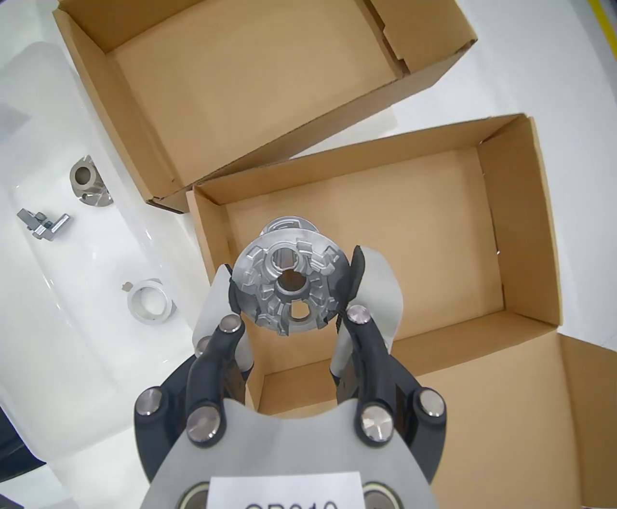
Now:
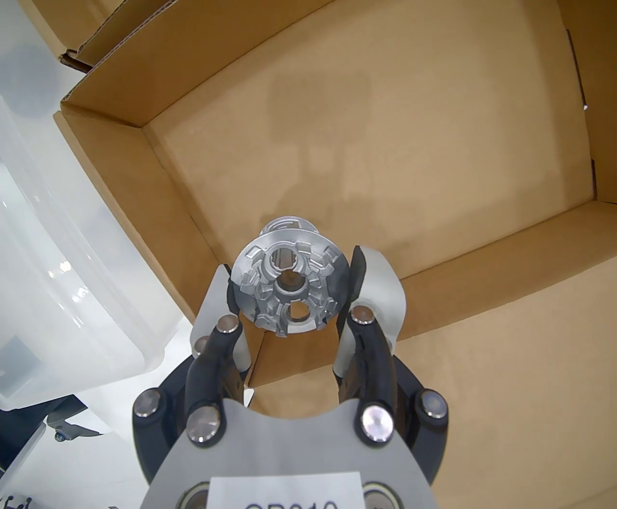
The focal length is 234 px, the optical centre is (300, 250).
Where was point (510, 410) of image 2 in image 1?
hidden
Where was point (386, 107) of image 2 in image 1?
[341, 236]
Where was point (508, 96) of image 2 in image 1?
[414, 235]
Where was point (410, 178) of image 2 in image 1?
hidden
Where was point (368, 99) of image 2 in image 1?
[330, 230]
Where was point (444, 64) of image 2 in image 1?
[376, 216]
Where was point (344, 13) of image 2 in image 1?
[319, 182]
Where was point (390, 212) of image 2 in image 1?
hidden
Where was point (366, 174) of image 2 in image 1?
hidden
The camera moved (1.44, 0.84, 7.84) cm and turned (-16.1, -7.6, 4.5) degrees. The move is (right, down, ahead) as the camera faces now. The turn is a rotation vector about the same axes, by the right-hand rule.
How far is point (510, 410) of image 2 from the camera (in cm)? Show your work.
Same point in image 1: hidden, so can't triangulate
Depth ≈ 14.3 cm
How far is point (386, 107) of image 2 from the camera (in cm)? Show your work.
Same point in image 1: (341, 236)
Lens distortion: too large to triangulate
Depth ≈ 15.1 cm
